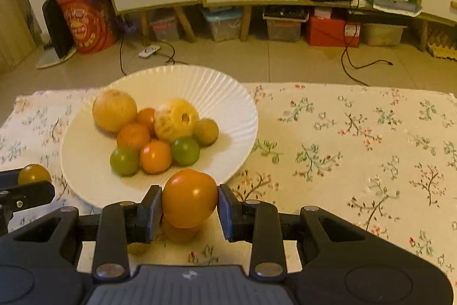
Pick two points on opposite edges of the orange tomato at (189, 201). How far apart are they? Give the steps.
Actual size ≈ 3.2 cm
Endpoints: (189, 168), (189, 228)
Size in the image = 228 - 168 = 60 px
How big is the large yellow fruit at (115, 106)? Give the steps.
Actual size ≈ 4.7 cm
Endpoints: (108, 131), (120, 90)
Size in the image = √((120 - 108)² + (131 - 90)²) = 43 px
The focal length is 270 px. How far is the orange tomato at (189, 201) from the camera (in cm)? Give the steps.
Distance = focal length × actual size / size in the image = 270 × 3.2 / 60 = 14.4 cm
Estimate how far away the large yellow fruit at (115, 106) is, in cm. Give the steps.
Distance = focal length × actual size / size in the image = 270 × 4.7 / 43 = 29.5 cm
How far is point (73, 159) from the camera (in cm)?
26.5
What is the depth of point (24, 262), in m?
0.051
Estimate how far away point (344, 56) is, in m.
0.908
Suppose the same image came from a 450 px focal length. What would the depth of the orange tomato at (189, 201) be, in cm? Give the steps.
Distance = focal length × actual size / size in the image = 450 × 3.2 / 60 = 24.0 cm
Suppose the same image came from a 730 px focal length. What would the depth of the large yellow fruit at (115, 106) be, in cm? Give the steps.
Distance = focal length × actual size / size in the image = 730 × 4.7 / 43 = 79.8 cm
